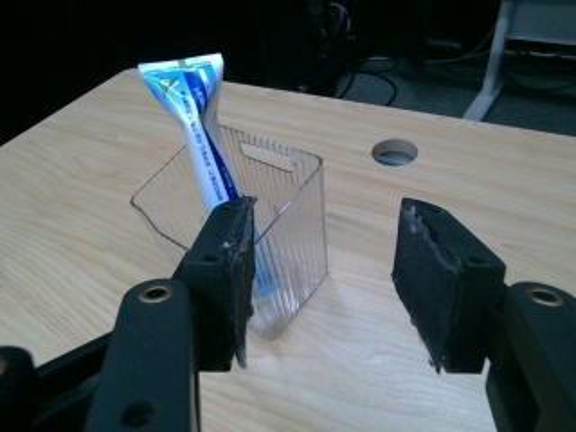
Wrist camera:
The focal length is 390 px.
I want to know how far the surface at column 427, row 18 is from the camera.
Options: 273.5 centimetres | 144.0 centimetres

144.0 centimetres

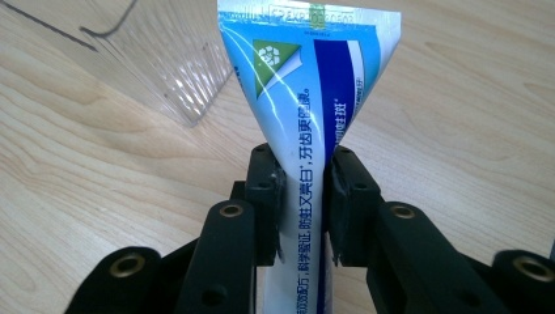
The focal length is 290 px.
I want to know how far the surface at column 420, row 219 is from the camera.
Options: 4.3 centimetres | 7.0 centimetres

7.0 centimetres

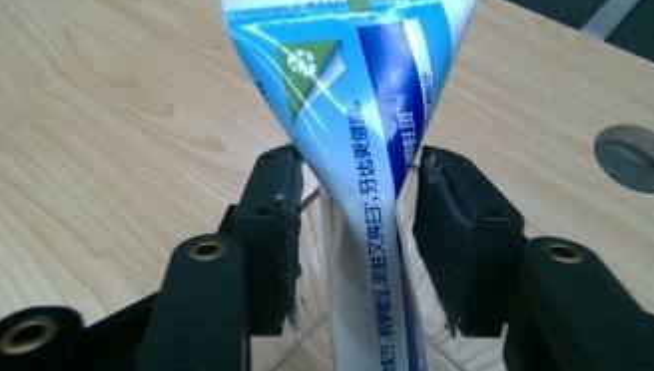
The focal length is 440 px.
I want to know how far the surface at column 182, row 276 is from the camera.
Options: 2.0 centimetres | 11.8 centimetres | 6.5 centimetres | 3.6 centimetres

6.5 centimetres

